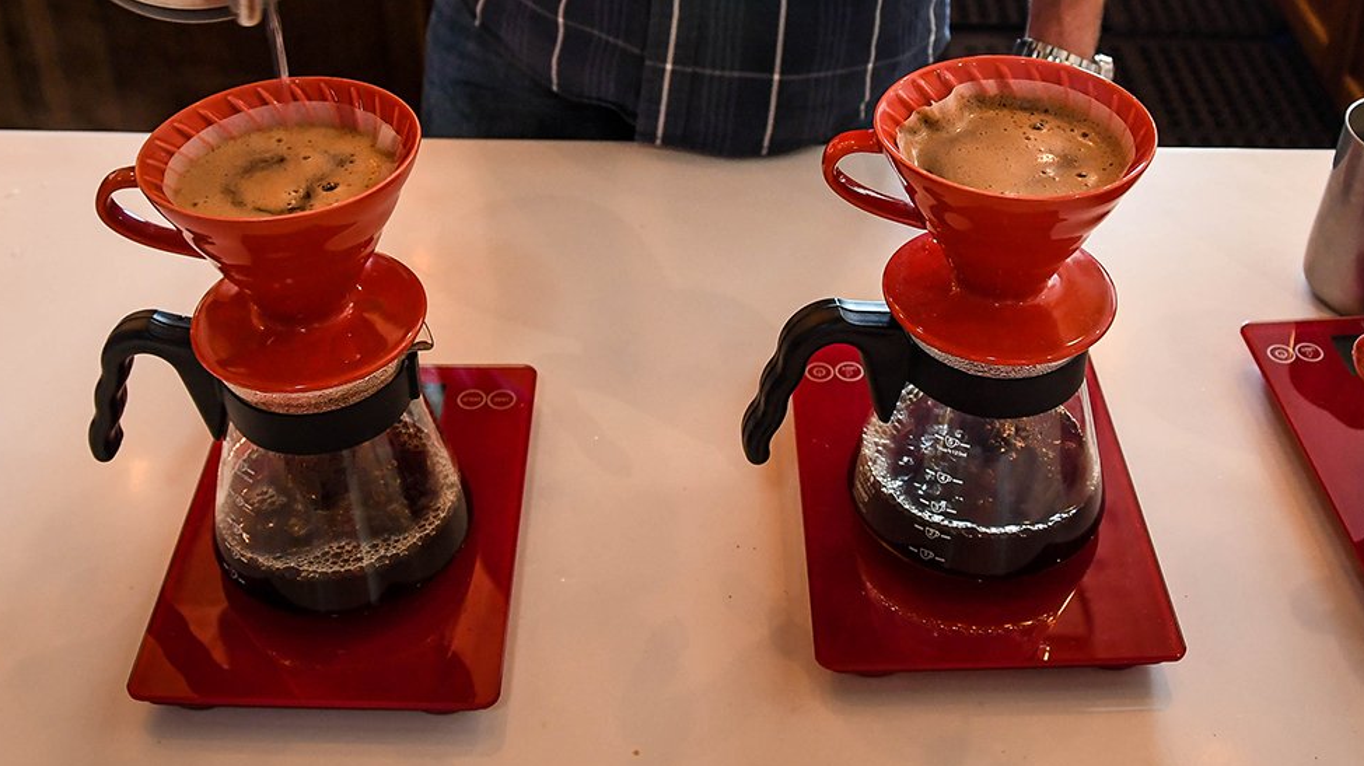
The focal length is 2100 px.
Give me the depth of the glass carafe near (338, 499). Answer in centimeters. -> approx. 87.9 cm
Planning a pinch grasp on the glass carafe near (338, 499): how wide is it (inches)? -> approx. 4.1 in
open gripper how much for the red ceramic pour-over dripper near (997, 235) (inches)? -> approx. 4.7 in
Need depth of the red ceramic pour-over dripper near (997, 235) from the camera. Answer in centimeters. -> approx. 81.9 cm
